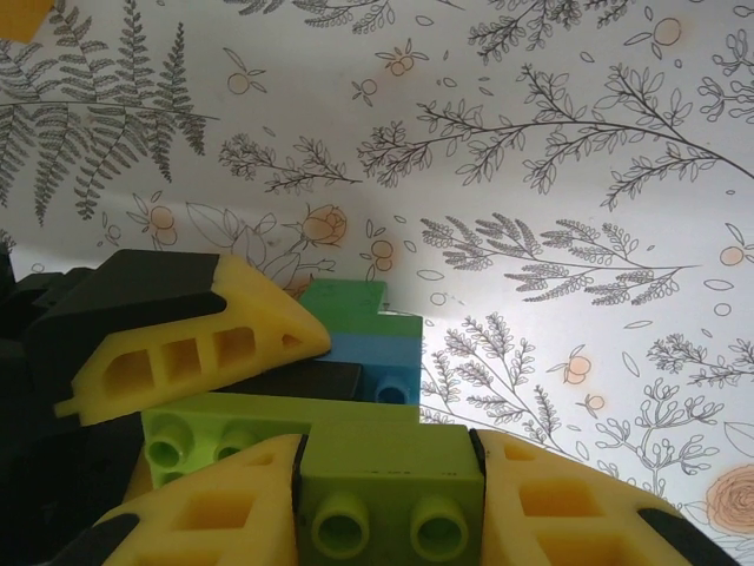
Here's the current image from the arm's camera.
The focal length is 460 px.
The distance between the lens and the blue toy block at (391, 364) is 0.126 metres.
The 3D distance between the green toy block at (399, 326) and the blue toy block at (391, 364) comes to 0.027 metres.
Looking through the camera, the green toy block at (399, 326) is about 0.152 metres away.
